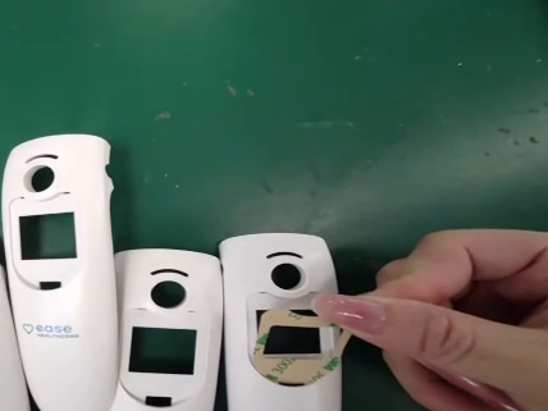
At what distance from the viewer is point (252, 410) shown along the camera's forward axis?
14.4 cm

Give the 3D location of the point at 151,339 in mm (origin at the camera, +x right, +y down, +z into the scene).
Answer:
(-43, 66, 138)

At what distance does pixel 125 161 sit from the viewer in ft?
0.51

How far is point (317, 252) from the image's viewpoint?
166 mm

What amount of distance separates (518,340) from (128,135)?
14.5 cm

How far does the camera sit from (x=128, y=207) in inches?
5.89

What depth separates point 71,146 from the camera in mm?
125

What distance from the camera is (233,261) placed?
0.507 feet

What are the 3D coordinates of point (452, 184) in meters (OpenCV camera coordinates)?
(0.069, -0.010, 0.205)

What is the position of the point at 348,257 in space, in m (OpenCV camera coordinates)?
(0.028, 0.028, 0.180)

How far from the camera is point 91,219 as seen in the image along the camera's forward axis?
0.396ft

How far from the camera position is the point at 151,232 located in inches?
5.93

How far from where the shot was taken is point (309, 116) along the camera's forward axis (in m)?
0.19
